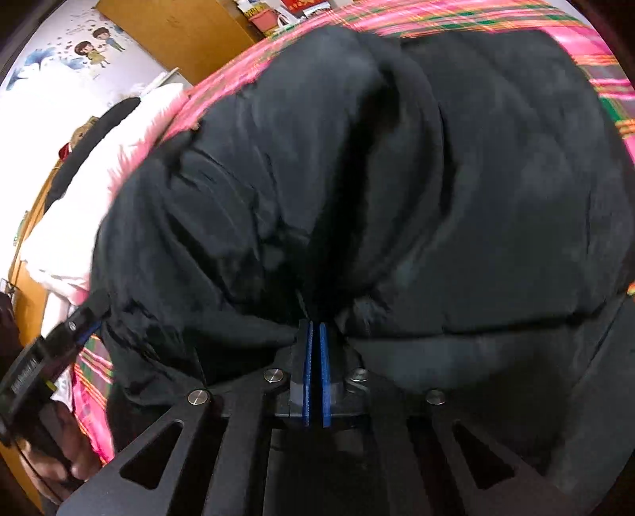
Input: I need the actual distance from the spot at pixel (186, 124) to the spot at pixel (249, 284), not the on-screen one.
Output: 26.9in
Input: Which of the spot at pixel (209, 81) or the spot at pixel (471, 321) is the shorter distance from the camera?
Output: The spot at pixel (471, 321)
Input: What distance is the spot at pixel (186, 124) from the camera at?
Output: 21.4in
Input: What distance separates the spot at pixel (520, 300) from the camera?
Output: 3.6in
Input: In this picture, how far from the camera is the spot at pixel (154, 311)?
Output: 4.8in
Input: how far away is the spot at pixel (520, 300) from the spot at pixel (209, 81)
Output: 45.3in
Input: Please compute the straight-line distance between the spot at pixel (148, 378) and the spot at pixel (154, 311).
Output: 1.6in
